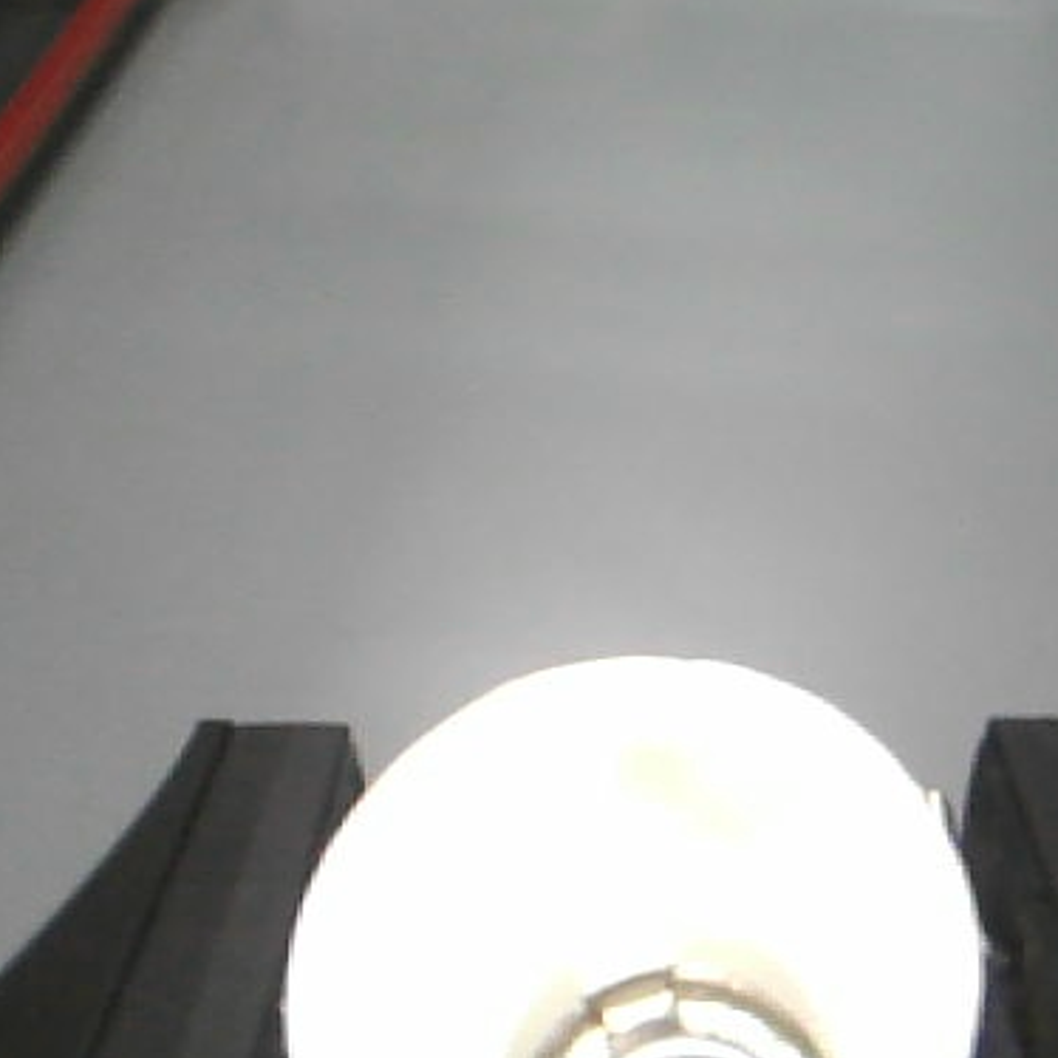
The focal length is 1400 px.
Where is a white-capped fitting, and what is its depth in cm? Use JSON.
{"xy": [643, 917], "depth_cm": 12.8}
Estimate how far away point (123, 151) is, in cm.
199.3
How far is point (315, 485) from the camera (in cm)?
159.6
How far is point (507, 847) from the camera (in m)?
0.123
